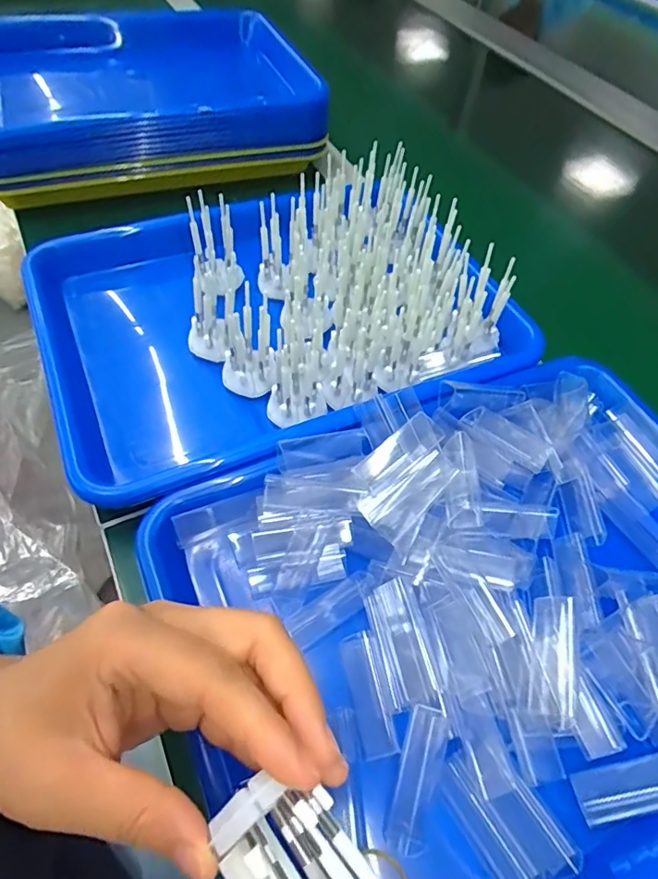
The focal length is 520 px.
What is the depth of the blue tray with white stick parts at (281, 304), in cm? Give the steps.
Edges: (55, 422), (514, 258)
Real size ≈ 35.4 cm
Size in pixels = sqrt((514 - 55)^2 + (422 - 258)^2) = 487 px
Depth = focal length * real size / size in pixels = 520 * 35.4 / 487 = 37.8 cm
